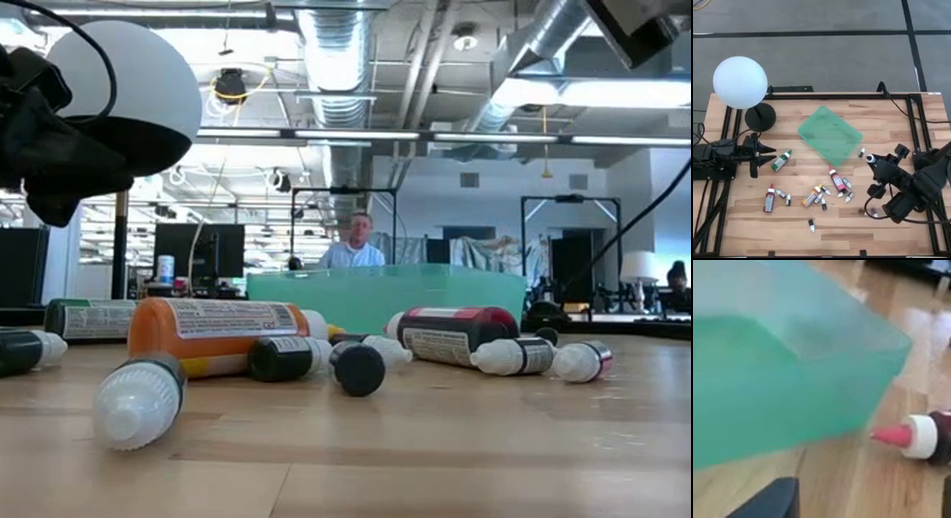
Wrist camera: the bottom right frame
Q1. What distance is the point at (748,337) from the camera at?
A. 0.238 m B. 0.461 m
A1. B

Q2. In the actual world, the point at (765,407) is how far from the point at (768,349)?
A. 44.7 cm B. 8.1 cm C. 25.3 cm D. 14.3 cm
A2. D

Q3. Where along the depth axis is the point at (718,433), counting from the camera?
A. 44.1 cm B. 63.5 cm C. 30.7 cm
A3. C

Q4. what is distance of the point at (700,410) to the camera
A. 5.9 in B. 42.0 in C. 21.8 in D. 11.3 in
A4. D

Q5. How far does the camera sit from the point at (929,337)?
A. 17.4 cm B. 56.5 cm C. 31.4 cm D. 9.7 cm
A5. B

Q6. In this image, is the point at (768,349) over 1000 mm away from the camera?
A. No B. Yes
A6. A

